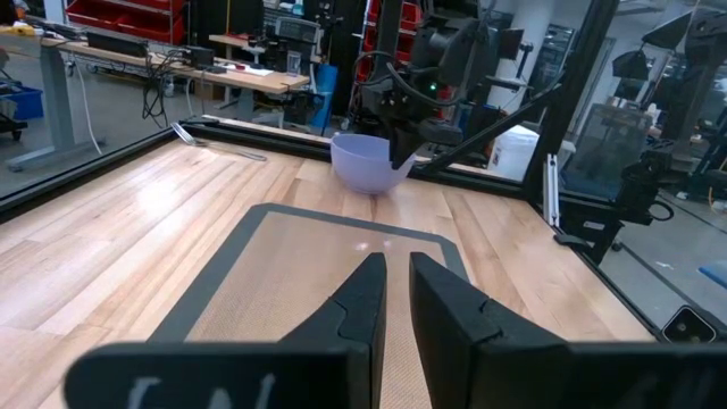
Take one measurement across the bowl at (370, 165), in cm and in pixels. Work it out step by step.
Physical span ≈ 13.3 cm
Edges: (330, 154), (406, 173)
Span in pixels = √((406 − 330)² + (173 − 154)²) = 78 px
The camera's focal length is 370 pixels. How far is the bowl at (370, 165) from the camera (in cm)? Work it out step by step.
Distance = focal length × physical span ÷ span in pixels = 370 × 13.3 ÷ 78 = 63.1 cm
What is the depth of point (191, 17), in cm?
354.8
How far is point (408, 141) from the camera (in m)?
0.54
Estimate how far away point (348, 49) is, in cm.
366.9
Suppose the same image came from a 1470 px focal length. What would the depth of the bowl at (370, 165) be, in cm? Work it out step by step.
Distance = focal length × physical span ÷ span in pixels = 1470 × 13.3 ÷ 78 = 250.7 cm
